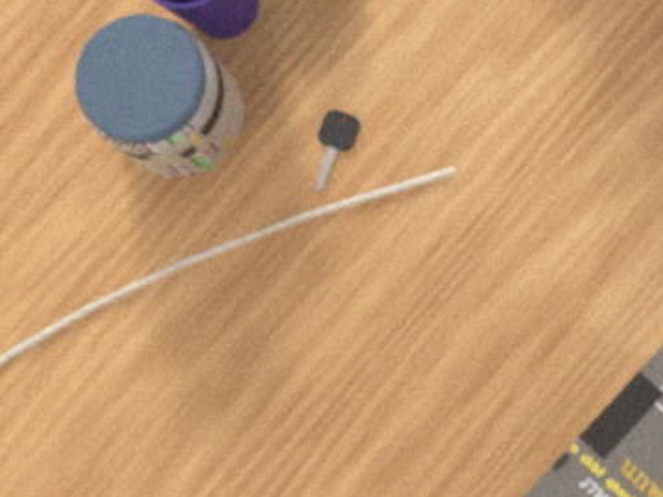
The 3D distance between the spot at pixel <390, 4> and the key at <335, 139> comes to 9.8 cm.
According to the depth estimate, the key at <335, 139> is 112.7 cm from the camera.
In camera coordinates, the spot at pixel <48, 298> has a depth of 114.7 cm.
